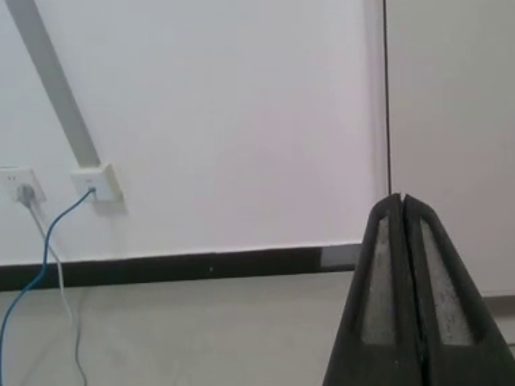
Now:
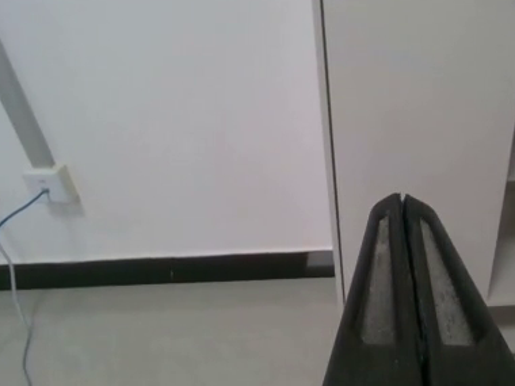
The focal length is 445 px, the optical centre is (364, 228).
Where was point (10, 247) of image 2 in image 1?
[57, 245]
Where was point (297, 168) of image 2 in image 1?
[337, 162]
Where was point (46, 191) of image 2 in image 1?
[93, 190]
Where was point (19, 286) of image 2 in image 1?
[67, 284]
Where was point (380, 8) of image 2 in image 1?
[440, 0]
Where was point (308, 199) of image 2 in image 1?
[347, 193]
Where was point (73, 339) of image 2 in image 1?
[121, 334]
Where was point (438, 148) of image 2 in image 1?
[491, 137]
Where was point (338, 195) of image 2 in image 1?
[391, 186]
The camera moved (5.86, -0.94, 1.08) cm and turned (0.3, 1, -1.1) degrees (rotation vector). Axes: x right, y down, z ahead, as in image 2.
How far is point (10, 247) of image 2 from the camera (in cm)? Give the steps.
In image 1: (57, 245)
Lens distortion: small
Corrected for the turn = (57, 245) rotated by (-0.3, -1, 1.1) degrees = (45, 242)
Shift in x = 45 - 10 = 35 px
Pixels from centre = 45 - 364 = -319 px
Depth = (focal length × move right - pixels from centre × move ahead) / shift = (445 × 5.86 - (-319) × 1.08) / 35 = (2607.7 - (-344.52)) / 35 = 2952.22 / 35 = 84.3 cm
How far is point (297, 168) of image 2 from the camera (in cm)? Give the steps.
In image 1: (337, 162)
Lens distortion: small
Corrected for the turn = (337, 162) rotated by (-0.3, -1, 1.1) degrees = (330, 164)
Shift in x = 330 - 297 = 33 px
Pixels from centre = 330 - 364 = -34 px
Depth = (focal length × move right - pixels from centre × move ahead) / shift = (445 × 5.86 - (-34) × 1.08) / 33 = (2607.7 - (-36.72)) / 33 = 2644.42 / 33 = 80.1 cm
